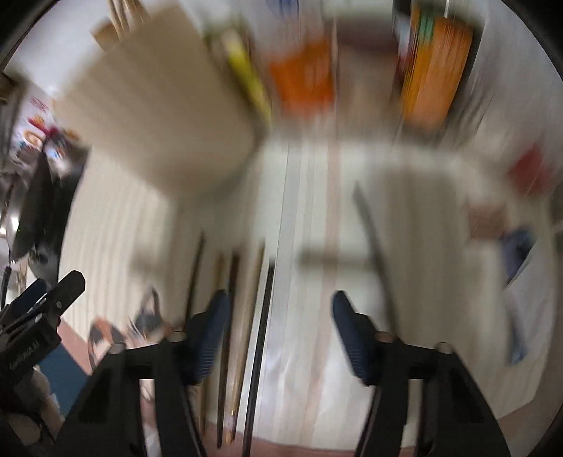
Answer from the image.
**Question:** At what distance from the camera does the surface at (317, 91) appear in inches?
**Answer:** 7.0 inches.

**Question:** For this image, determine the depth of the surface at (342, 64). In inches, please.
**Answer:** 5.3 inches.

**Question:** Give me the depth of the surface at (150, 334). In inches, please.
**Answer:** 8.8 inches.

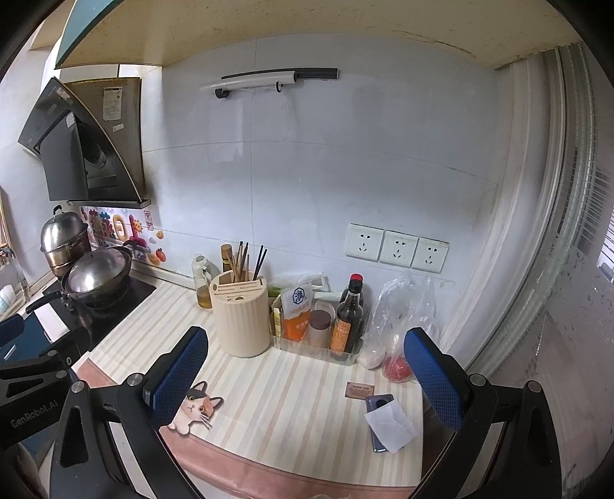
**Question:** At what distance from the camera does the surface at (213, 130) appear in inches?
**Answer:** 21.2 inches.

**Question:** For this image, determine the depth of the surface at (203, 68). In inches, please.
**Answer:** 17.4 inches.

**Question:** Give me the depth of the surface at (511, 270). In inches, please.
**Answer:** 14.4 inches.

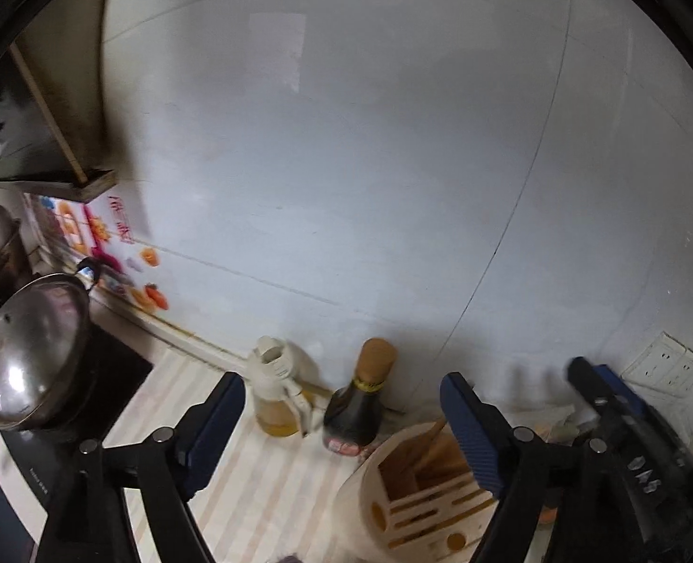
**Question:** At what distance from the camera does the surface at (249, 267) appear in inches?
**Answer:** 12.2 inches.

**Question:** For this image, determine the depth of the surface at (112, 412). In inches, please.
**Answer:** 13.6 inches.

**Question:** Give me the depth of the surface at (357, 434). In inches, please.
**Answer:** 12.7 inches.

